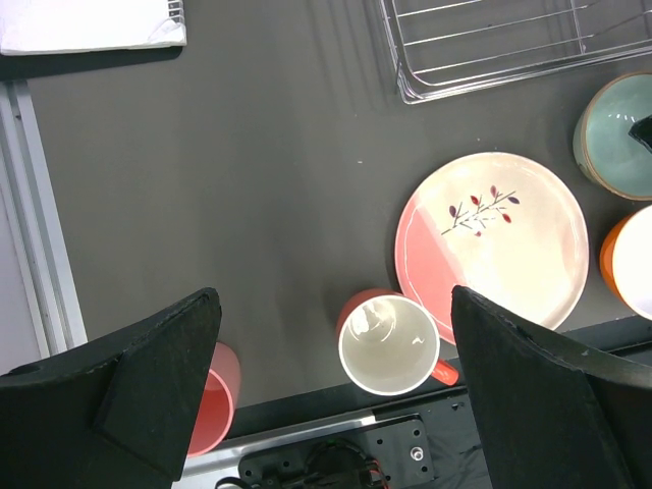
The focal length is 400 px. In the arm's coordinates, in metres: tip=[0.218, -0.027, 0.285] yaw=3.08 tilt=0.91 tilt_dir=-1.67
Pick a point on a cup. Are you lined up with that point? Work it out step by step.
Cup: at (218, 402)
Spot straight below the gripper: (323, 272)
Error right in the picture ~ -0.100 m
Error up in the picture ~ -0.121 m
Picture right, in the arm's axes = (cos(yaw), sin(yaw)) = (cos(3.08), sin(3.08)) = (-0.998, 0.062)
Picture up, in the arm's axes = (-sin(yaw), cos(yaw)) = (-0.062, -0.998)
Move = error right * picture right + error up * picture up = -0.100 * (-0.998, 0.062) + (-0.121) * (-0.062, -0.998) = (0.107, 0.115) m
New position = tip + move = (0.218, -0.027) + (0.107, 0.115) = (0.325, 0.088) m
Length of the move = sqrt(0.107**2 + 0.115**2) = 0.157 m
Lined up (within 0.02 m)? 0.157 >= 0.02, so no
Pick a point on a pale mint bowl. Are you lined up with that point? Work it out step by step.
Pale mint bowl: at (616, 160)
Spot straight below the gripper: (323, 272)
Error right in the picture ~ 0.303 m
Error up in the picture ~ 0.117 m
Picture right, in the arm's axes = (cos(yaw), sin(yaw)) = (cos(3.08), sin(3.08)) = (-0.998, 0.062)
Picture up, in the arm's axes = (-sin(yaw), cos(yaw)) = (-0.062, -0.998)
Move = error right * picture right + error up * picture up = 0.303 * (-0.998, 0.062) + 0.117 * (-0.062, -0.998) = (-0.310, -0.098) m
New position = tip + move = (0.218, -0.027) + (-0.310, -0.098) = (-0.092, -0.125) m
Length of the move = sqrt((-0.310)**2 + (-0.098)**2) = 0.325 m
Lined up (within 0.02 m)? 0.325 >= 0.02, so no
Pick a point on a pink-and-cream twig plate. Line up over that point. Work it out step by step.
Pink-and-cream twig plate: at (492, 224)
Spot straight below the gripper: (323, 272)
Error right in the picture ~ 0.178 m
Error up in the picture ~ 0.051 m
Picture right, in the arm's axes = (cos(yaw), sin(yaw)) = (cos(3.08), sin(3.08)) = (-0.998, 0.062)
Picture up, in the arm's axes = (-sin(yaw), cos(yaw)) = (-0.062, -0.998)
Move = error right * picture right + error up * picture up = 0.178 * (-0.998, 0.062) + 0.051 * (-0.062, -0.998) = (-0.181, -0.040) m
New position = tip + move = (0.218, -0.027) + (-0.181, -0.040) = (0.037, -0.067) m
Length of the move = sqrt((-0.181)**2 + (-0.040)**2) = 0.185 m
Lined up before the move (within 0.02 m)? 0.185 >= 0.02, so no
